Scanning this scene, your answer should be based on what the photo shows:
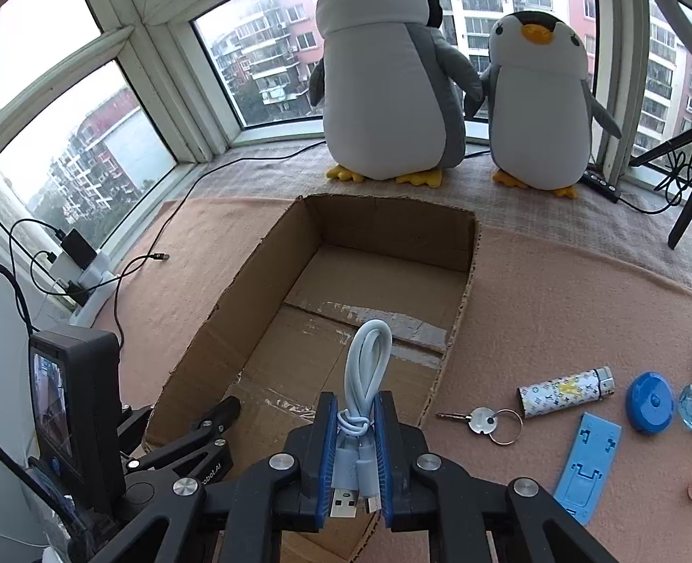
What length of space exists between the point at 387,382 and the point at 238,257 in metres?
0.24

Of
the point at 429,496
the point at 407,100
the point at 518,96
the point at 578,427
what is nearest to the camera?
the point at 429,496

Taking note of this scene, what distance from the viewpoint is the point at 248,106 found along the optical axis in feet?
1.84

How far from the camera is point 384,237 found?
28.2cm

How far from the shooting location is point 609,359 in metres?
0.18

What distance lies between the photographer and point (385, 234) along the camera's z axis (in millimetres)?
280

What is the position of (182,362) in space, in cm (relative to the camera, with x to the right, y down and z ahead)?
(-12.3, 5.7, 20.6)

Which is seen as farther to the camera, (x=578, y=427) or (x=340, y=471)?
(x=578, y=427)

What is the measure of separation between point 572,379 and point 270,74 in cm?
62.7

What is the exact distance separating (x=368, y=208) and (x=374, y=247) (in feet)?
0.14

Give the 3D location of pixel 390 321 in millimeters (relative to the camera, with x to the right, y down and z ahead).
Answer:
(36, 32, 250)

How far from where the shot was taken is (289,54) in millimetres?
435

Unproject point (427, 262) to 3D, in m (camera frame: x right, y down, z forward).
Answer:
(0.073, -0.018, 0.275)

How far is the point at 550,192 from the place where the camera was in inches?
12.24

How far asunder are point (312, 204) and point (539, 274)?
22.0 centimetres

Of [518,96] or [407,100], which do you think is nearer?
[518,96]

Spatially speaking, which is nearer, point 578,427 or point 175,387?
point 578,427

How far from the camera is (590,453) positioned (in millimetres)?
142

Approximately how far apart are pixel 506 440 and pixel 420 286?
0.472 ft

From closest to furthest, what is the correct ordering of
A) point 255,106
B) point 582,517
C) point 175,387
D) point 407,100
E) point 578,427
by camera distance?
1. point 582,517
2. point 578,427
3. point 175,387
4. point 407,100
5. point 255,106

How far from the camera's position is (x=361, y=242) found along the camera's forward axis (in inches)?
11.84

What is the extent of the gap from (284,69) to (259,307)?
1.479 feet

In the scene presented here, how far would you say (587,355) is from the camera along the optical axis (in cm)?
19.1
